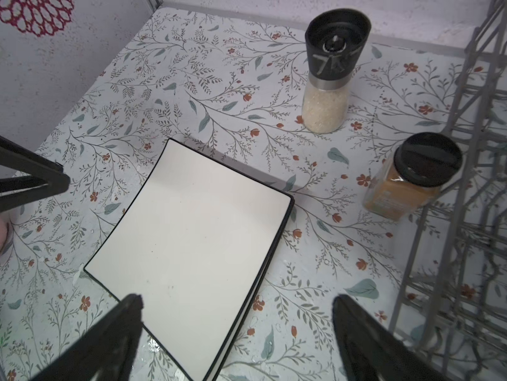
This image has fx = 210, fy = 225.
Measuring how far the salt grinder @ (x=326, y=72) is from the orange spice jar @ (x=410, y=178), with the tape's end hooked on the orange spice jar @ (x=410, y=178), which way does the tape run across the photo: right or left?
Left
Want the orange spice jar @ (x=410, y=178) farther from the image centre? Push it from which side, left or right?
Left
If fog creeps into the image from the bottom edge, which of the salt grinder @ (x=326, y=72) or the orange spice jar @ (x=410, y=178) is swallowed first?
The orange spice jar
